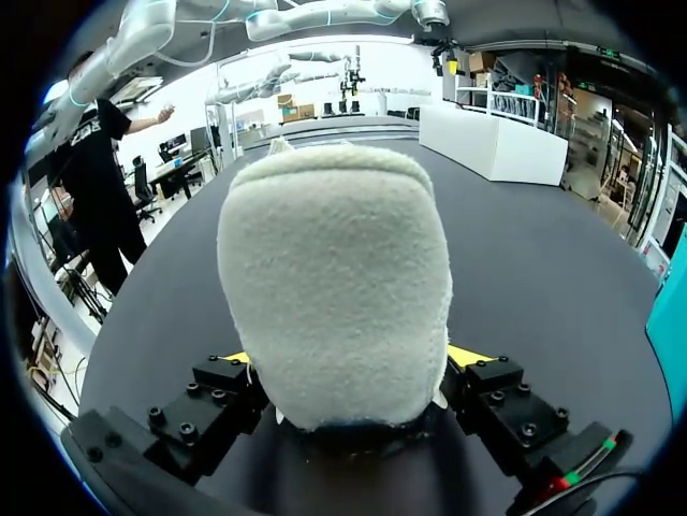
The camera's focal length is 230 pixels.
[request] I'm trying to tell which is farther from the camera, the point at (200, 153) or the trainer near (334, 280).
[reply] That's the point at (200, 153).
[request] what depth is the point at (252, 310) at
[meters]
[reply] Looks like 0.056 meters.
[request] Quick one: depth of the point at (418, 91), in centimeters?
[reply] I'd estimate 305.7 centimeters.
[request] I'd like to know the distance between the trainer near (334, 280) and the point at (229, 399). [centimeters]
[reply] The distance is about 5.8 centimeters.
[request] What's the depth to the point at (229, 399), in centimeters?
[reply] Somewhere near 5.8 centimeters.
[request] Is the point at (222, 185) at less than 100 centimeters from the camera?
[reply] yes
